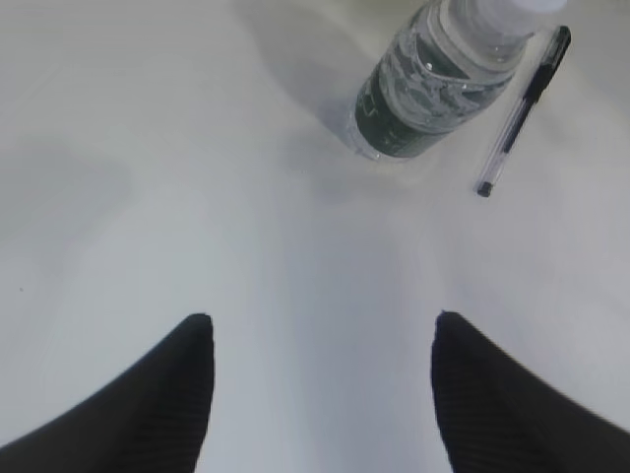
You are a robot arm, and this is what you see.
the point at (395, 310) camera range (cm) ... 33.2
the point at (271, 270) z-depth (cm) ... 32.1
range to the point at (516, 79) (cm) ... 37.0
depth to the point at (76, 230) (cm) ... 30.5
